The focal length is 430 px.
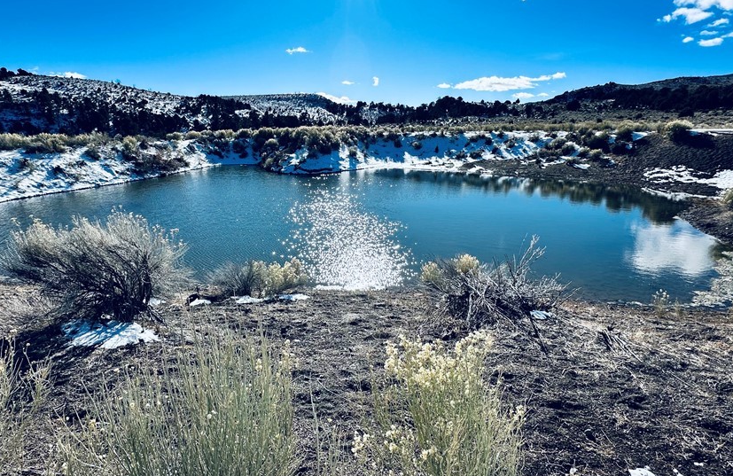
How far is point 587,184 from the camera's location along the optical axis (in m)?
24.8

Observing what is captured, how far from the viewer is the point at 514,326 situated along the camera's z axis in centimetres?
613

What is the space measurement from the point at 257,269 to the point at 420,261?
5.09 m

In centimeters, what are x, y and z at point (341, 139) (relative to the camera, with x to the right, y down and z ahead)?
(-208, -786, 3494)

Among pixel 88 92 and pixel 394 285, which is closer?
pixel 394 285

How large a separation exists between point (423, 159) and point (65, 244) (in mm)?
30874

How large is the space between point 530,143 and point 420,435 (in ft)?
122

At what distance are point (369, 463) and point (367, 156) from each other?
32.1 meters

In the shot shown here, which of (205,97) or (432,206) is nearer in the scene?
(432,206)

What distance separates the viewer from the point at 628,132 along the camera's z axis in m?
31.9

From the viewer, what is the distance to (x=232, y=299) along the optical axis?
813cm

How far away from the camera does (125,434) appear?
2.03 m

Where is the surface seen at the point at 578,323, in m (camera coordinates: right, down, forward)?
(3.11, 1.27, 6.50)

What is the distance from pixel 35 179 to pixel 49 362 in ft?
70.4

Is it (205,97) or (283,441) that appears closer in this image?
(283,441)

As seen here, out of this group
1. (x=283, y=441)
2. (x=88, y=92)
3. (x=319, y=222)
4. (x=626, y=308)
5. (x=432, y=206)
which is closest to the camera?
(x=283, y=441)

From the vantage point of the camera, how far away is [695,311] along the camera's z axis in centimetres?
913

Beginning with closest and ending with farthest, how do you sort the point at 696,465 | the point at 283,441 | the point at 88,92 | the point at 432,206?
the point at 283,441 → the point at 696,465 → the point at 432,206 → the point at 88,92

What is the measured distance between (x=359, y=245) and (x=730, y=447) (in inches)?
435

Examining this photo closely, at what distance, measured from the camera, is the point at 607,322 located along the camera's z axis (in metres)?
7.13

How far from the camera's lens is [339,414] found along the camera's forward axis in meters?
3.88

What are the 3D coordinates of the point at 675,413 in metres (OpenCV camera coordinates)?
(2.85, 1.63, 4.08)

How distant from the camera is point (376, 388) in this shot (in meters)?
2.66
